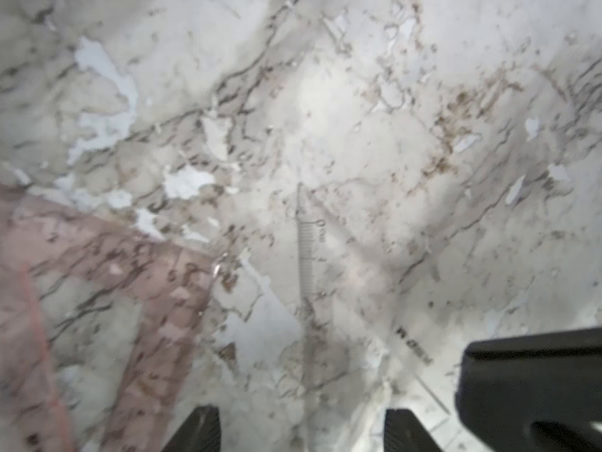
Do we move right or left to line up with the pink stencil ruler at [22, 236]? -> left
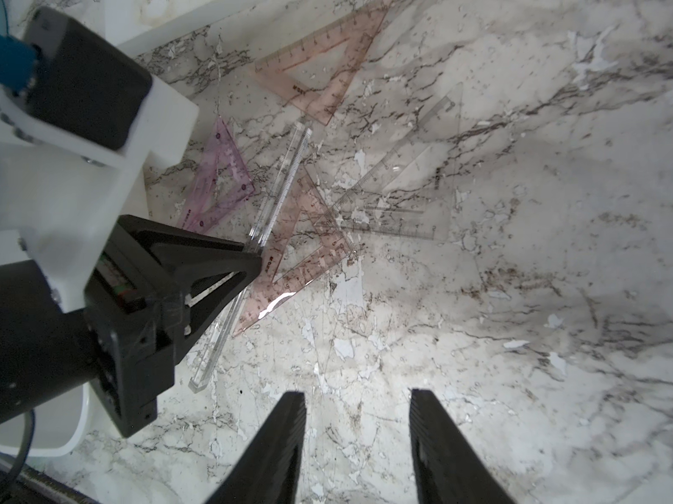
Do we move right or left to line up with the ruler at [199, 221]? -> left
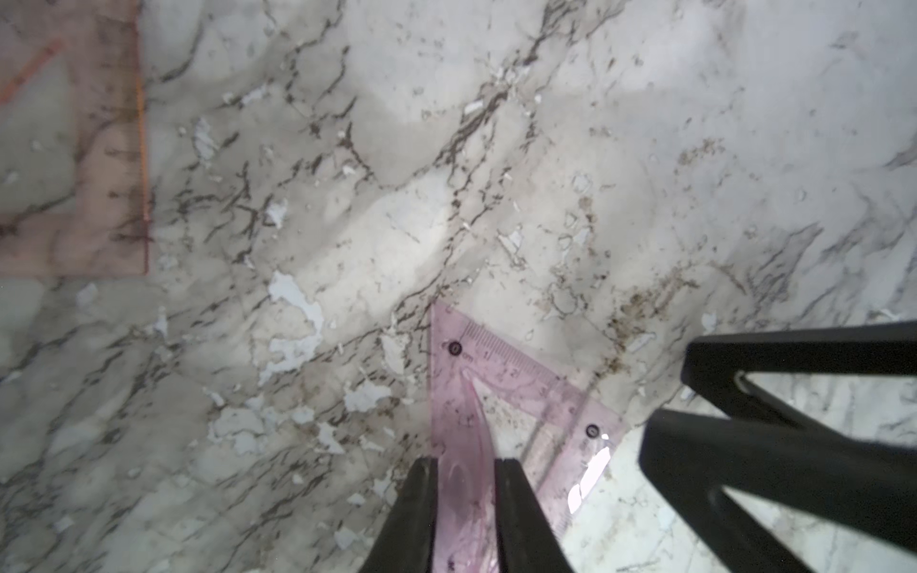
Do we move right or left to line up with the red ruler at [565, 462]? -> right
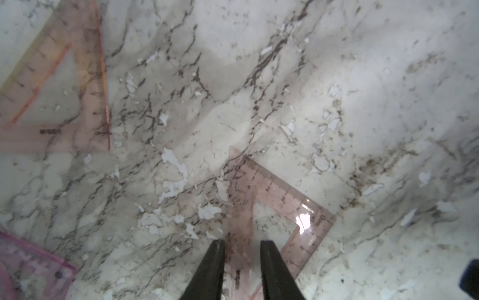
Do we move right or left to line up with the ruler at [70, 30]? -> left
